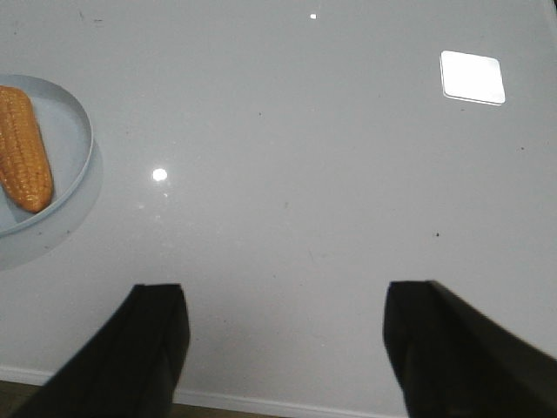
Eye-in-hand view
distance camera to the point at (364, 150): 46.0 cm.
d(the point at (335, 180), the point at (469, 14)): 34.8 cm.
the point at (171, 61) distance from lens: 49.7 cm.
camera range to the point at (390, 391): 34.7 cm.
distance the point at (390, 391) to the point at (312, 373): 6.3 cm.
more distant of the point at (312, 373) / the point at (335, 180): The point at (335, 180).
